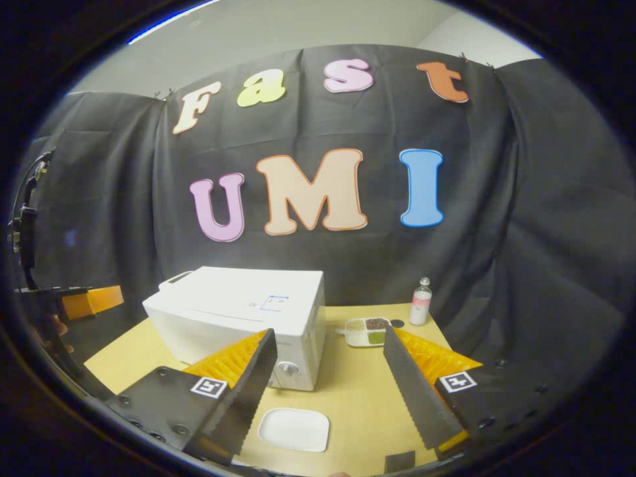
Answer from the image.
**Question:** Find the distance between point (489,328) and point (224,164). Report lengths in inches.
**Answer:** 56.9

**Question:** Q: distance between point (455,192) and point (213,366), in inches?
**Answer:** 33.0

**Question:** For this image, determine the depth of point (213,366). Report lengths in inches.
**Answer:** 3.3

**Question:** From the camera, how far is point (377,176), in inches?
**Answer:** 26.5

